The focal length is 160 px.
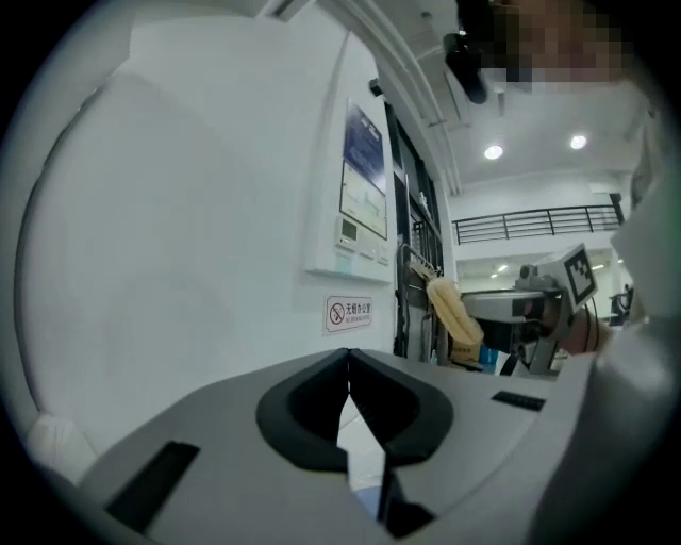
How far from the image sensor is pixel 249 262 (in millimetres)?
303

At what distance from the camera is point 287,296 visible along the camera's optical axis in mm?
368

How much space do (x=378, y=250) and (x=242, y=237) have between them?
45.6cm

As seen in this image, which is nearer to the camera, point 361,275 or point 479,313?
point 479,313

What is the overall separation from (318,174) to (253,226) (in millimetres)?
254

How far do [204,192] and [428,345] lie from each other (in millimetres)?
1137

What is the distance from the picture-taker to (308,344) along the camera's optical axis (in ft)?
1.30

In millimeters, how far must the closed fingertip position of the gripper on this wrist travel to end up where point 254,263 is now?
287

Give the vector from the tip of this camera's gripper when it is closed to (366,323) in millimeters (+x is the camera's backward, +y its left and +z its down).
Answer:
(-484, -85, 140)

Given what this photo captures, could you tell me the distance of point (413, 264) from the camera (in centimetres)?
93.8

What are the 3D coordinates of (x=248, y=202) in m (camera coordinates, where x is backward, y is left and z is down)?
(-0.297, 0.199, -0.148)

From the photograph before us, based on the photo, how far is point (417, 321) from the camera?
87.7 cm

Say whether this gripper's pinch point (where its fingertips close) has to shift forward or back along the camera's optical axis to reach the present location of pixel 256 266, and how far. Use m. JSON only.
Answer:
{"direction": "forward", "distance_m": 0.205}

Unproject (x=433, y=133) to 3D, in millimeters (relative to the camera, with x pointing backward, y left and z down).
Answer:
(-2581, -2002, -3054)

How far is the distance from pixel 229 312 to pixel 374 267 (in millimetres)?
458

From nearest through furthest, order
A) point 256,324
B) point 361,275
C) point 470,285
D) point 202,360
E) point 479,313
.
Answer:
1. point 479,313
2. point 202,360
3. point 256,324
4. point 361,275
5. point 470,285

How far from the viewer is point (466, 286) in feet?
15.31

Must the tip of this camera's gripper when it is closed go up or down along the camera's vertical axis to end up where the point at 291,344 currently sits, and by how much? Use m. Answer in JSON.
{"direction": "down", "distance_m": 0.122}

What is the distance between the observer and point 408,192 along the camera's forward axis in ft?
5.68

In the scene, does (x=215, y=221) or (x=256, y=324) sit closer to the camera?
(x=215, y=221)

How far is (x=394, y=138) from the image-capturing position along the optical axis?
73.82 inches

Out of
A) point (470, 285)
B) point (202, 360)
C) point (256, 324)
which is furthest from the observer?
point (470, 285)

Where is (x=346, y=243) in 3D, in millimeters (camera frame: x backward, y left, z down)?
(-449, -11, -83)

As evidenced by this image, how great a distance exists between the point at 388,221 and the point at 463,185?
5.73 meters

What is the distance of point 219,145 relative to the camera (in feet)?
0.77

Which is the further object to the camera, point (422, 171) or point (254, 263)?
point (422, 171)

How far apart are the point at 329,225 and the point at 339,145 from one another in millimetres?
317
